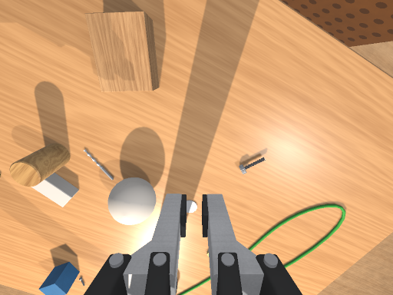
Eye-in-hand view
| camera depth of the bolt @ [250, 165] | 287 mm |
| the cylinder L/R of the jaws | Left |
| the block @ [124, 50] in-plane TCP correction | Left: 74 mm, up: 84 mm |
| the coin position wrt fingertips | Left: 6 mm, down: 148 mm, forward: 171 mm |
| remaining stroke from the gripper tips to the box @ [57, 189] | 156 mm |
| TCP approach distance the ball | 116 mm |
| forward gap from the gripper tips along the gripper's pointing direction to the drill bit | 174 mm |
| depth of the block @ [124, 50] | 202 mm |
